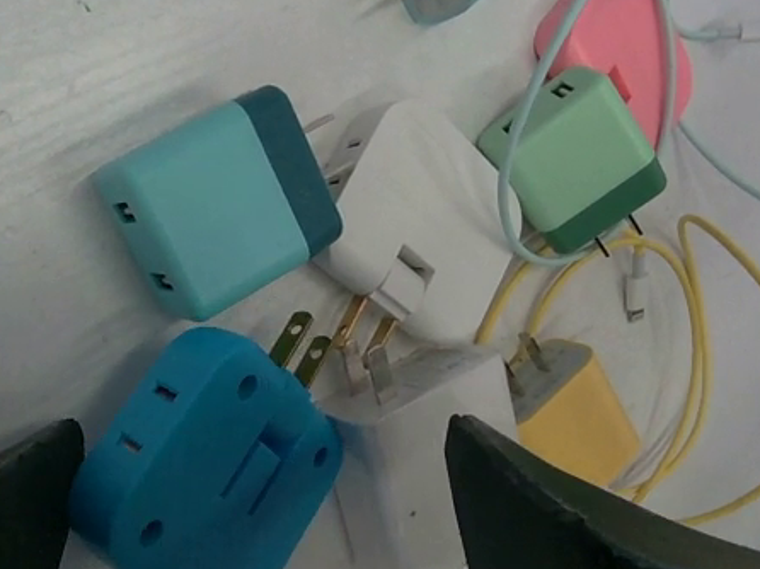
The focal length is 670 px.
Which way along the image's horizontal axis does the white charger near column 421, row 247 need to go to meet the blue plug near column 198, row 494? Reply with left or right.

left

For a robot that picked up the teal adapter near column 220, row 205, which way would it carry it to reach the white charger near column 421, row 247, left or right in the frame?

right

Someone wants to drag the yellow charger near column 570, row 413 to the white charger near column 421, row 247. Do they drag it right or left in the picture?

left

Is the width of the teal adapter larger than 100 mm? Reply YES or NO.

NO

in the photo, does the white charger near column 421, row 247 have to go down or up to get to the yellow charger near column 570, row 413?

down

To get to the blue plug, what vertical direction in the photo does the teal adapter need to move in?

down

